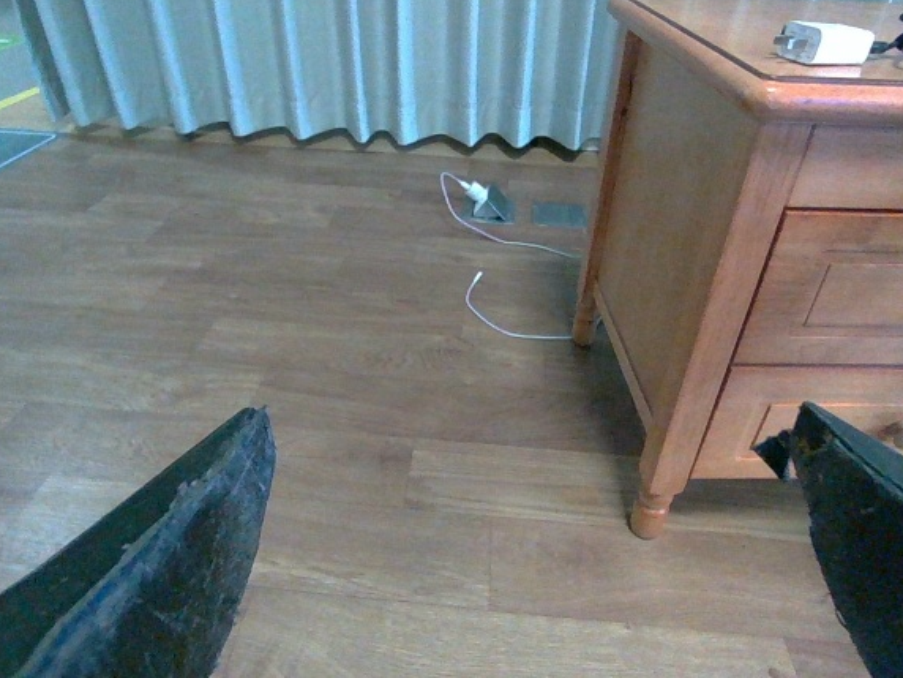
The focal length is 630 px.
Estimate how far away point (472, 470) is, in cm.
80.2
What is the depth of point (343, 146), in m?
1.718
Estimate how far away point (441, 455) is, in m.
0.822
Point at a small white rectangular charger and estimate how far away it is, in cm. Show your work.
Position in the image: (824, 40)
Edges: (776, 36), (869, 52)
Apparent size = √((869 − 776)² + (52 − 36)²) = 94 px
Real size ≈ 6.4 cm
Distance = focal length × real size / apparent size = 630 × 6.4 / 94 = 42.9 cm
